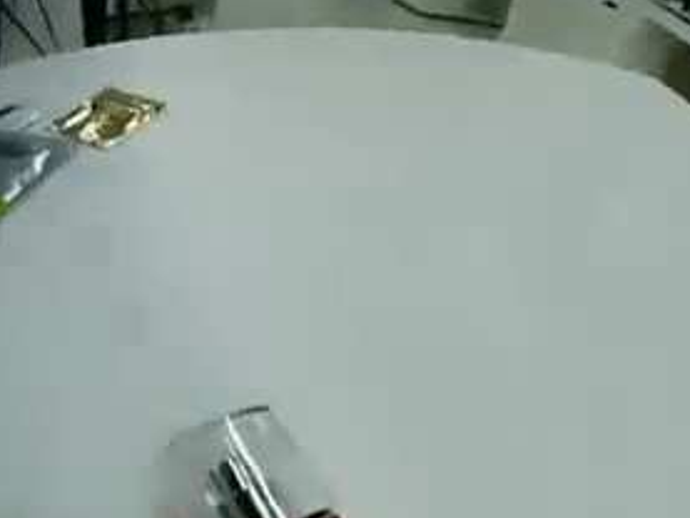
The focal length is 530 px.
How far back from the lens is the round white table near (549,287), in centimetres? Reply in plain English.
The round white table near (549,287) sits about 26.9 cm away.
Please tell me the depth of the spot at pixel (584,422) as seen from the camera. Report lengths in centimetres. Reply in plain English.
I'd estimate 20.6 cm.
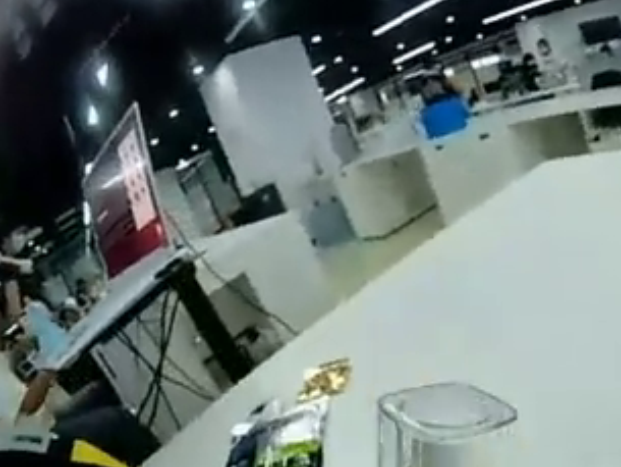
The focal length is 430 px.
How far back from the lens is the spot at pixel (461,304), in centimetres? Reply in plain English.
The spot at pixel (461,304) sits about 47.6 cm away.
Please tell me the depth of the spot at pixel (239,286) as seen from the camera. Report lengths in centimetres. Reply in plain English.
I'd estimate 207.1 cm.
